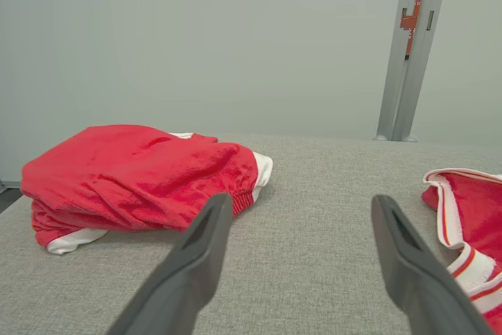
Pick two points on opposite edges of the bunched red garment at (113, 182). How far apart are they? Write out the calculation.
Real size ~ 18.2 cm
Edges: (31, 199), (261, 154)
Size in the image = sqrt((261 - 31)**2 + (199 - 154)**2) = 234 px
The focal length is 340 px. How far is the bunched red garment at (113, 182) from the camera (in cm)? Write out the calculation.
Distance from the camera = focal length * real size / size in the image = 340 * 18.2 / 234 = 26.4 cm
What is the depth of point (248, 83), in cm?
71.4
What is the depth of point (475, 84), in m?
0.70
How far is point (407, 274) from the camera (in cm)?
7.9
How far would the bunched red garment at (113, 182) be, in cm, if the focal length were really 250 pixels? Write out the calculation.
Distance from the camera = focal length * real size / size in the image = 250 * 18.2 / 234 = 19.4 cm
